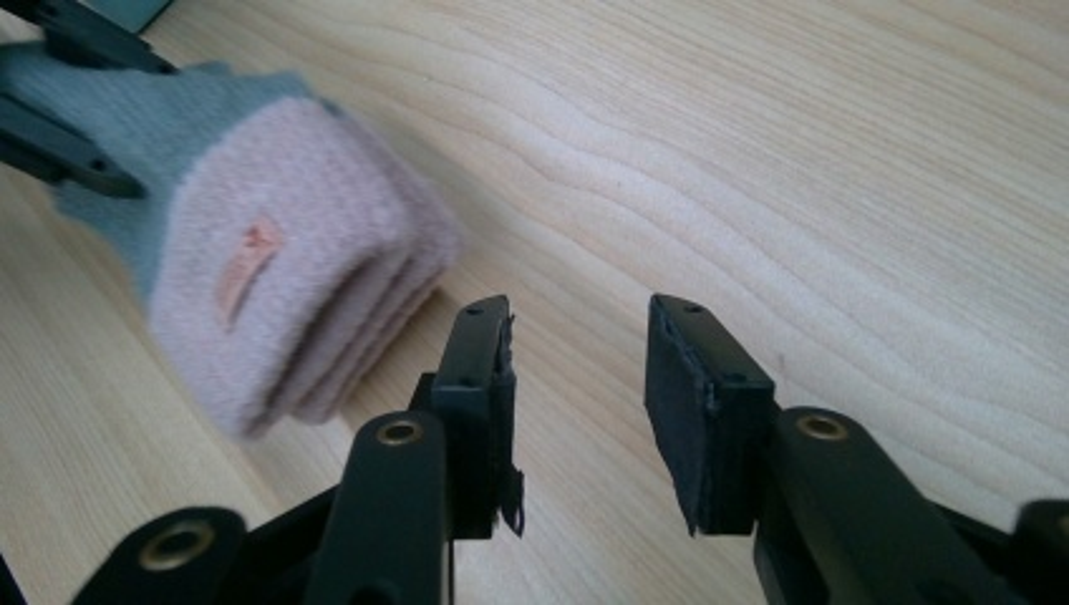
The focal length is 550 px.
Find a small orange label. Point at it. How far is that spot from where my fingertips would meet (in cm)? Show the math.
Where the fingertips would meet: pixel (576, 334), depth ≈ 11.2 cm
Small orange label: pixel (260, 240), depth ≈ 13.8 cm
Ahead = object depth − fingertip depth = 13.8 − 11.2 = 2.6 cm
Right of the fingertips ≈ -7.8 cm
Down from the fingertips ≈ -2.2 cm
Distance = √(ahead² + right² + down²) = √(2.6² + (-7.8)² + (-2.2)²) = 8.5 cm
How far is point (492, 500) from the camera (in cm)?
7.6
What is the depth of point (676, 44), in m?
0.195
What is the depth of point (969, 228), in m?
0.155
